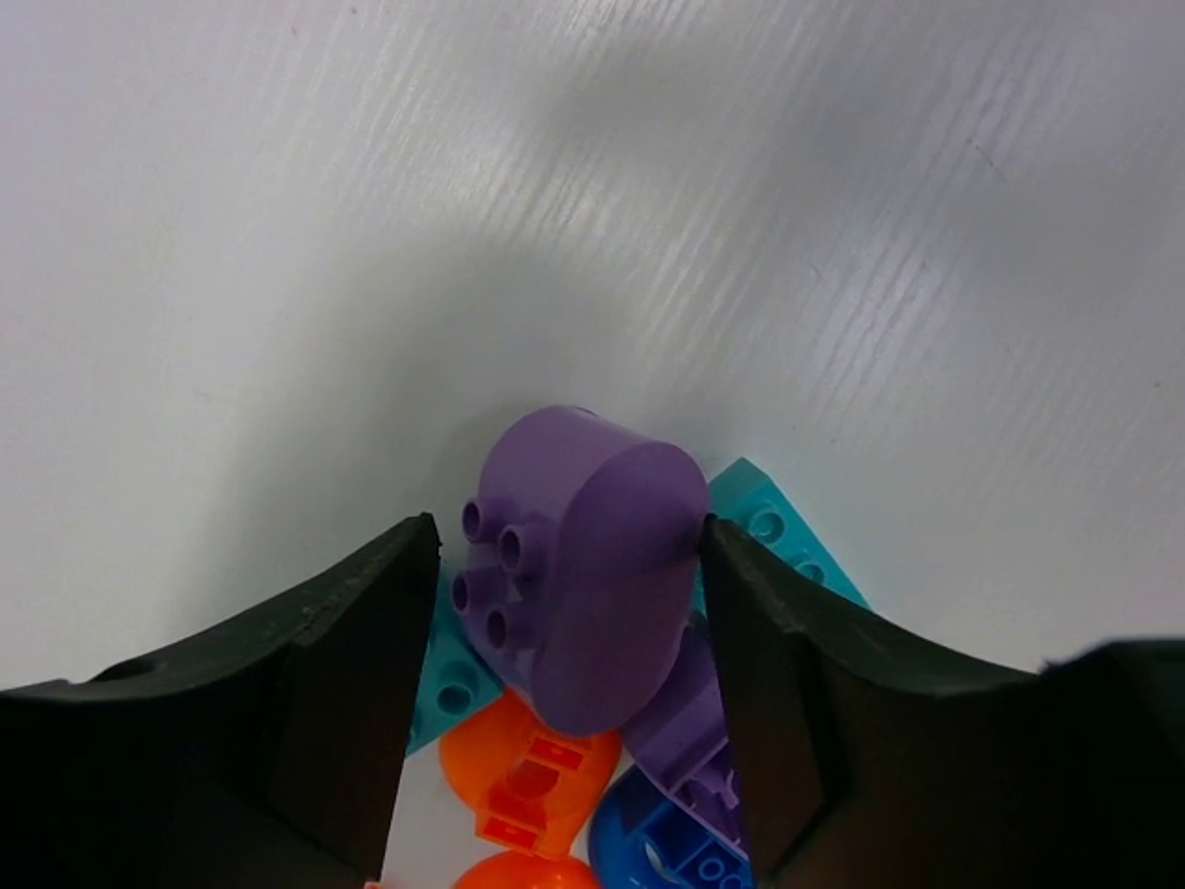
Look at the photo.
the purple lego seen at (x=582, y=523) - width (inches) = 1.8
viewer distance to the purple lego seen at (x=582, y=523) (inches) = 5.3
